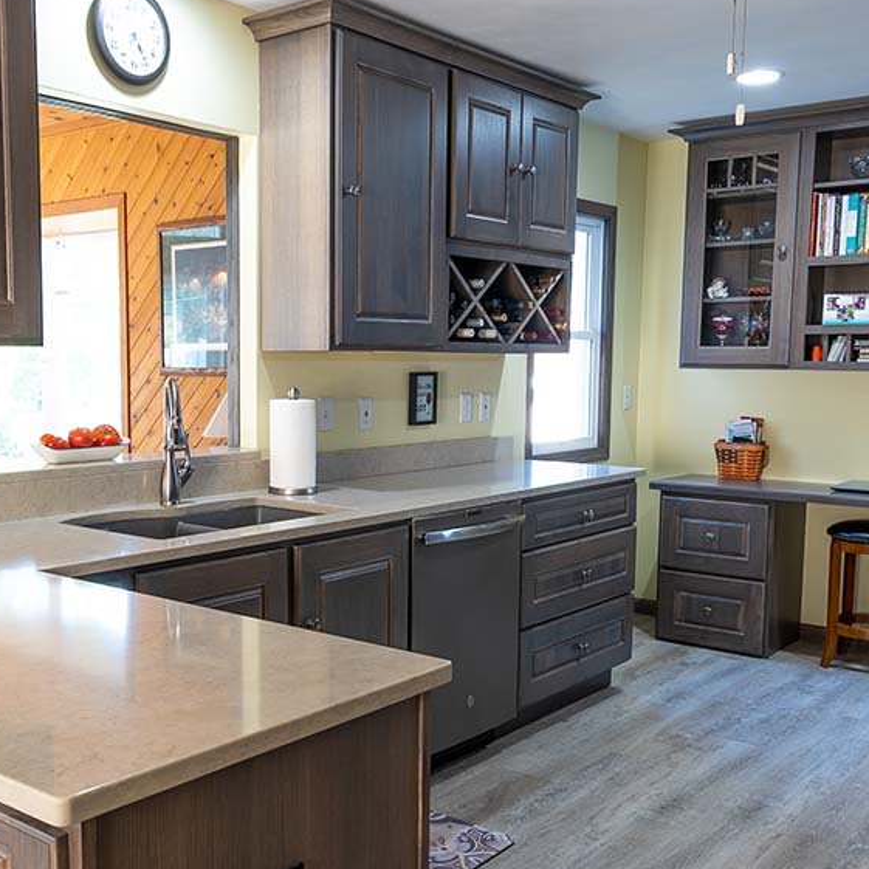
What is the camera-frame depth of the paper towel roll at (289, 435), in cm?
355.7
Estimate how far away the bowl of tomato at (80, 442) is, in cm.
314.8
